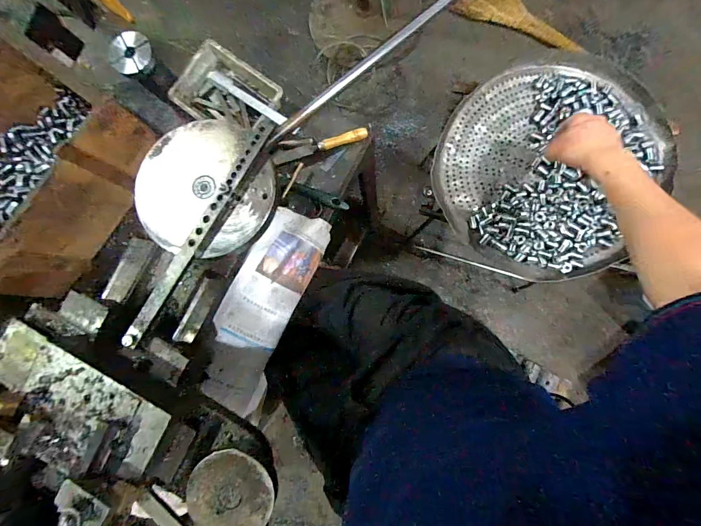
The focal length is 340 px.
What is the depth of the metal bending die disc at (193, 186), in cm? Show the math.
Edges: (134, 188), (275, 188)
Actual span: about 18.9 cm
Span in the image = 275 - 134 = 141 px
Distance = focal length * actual span / span in the image = 340 * 18.9 / 141 = 45.6 cm
